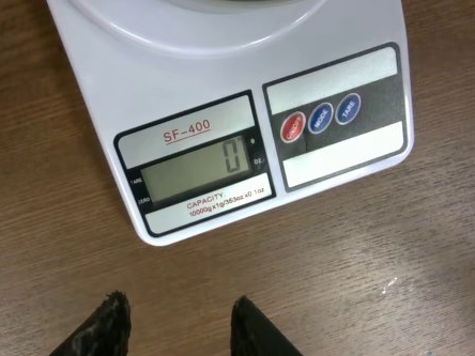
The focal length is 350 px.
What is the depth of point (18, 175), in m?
0.181
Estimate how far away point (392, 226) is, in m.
0.205
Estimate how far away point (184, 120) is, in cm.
16.2
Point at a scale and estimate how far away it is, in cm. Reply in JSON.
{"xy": [246, 92], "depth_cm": 16.2}
